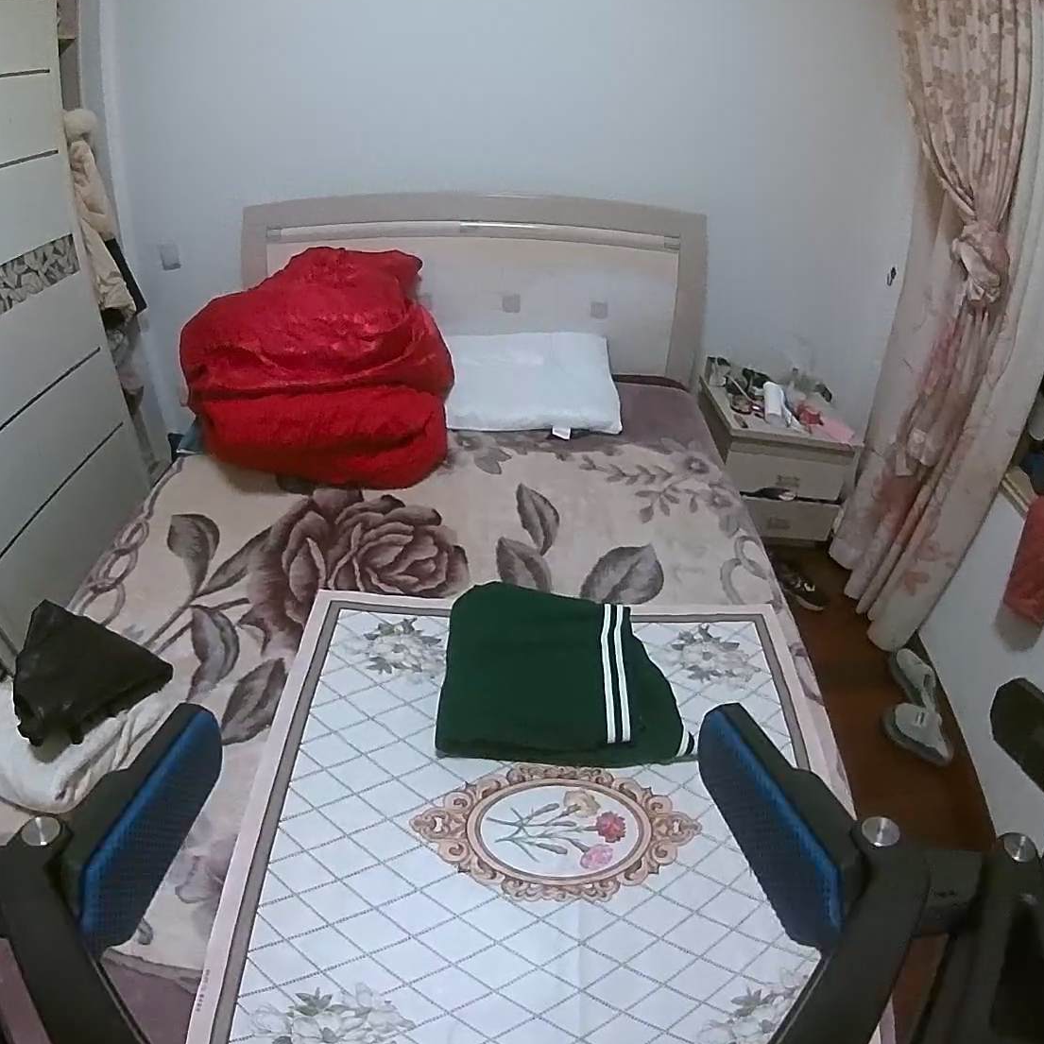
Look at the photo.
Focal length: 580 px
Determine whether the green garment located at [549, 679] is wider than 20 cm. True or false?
True.
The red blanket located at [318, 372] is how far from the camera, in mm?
1165 mm.
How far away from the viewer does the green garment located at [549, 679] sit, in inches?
34.3 in.
